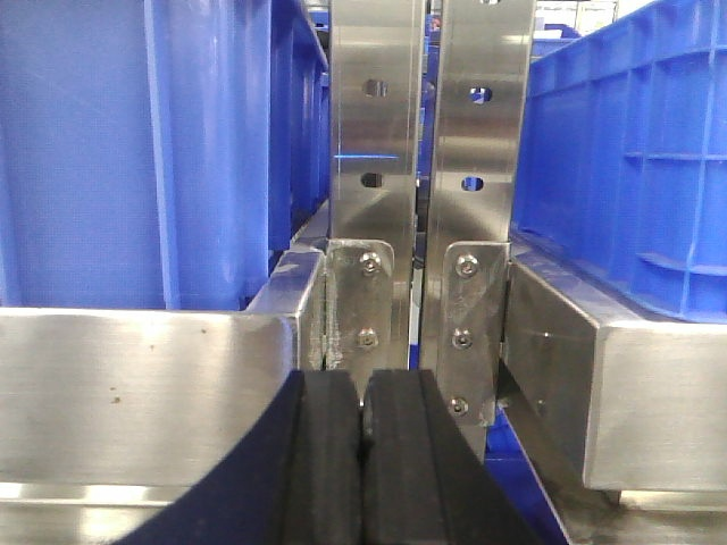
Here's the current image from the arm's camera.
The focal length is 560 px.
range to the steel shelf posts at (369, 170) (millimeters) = 319
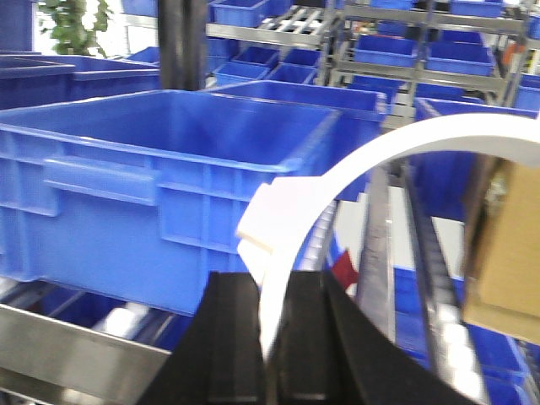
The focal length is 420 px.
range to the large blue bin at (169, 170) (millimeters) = 363
